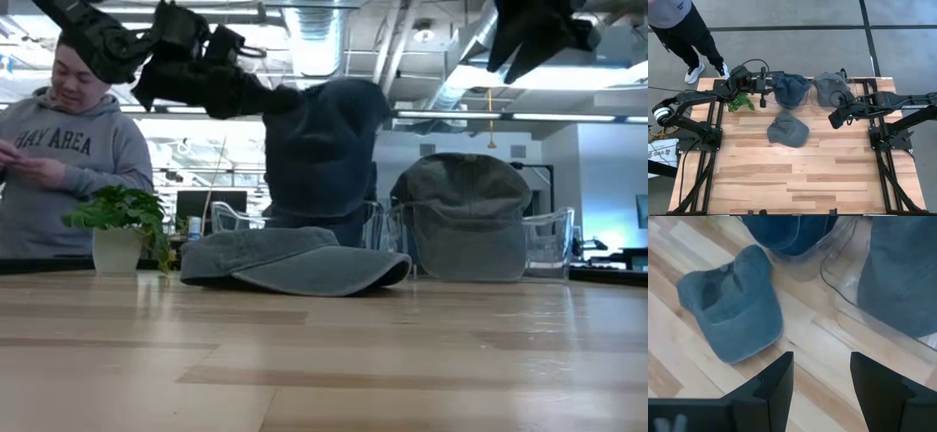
distance between pixel (658, 299) and the cap at (731, 306) (centimetres) = 23
farther from lens, pixel (649, 365) or the cap at (731, 306) = pixel (649, 365)
pixel (649, 291)–pixel (760, 352) distance (centimetres) = 31
pixel (855, 326) depth value (centimetres) = 35
front-most of pixel (760, 352), pixel (649, 291) = pixel (760, 352)
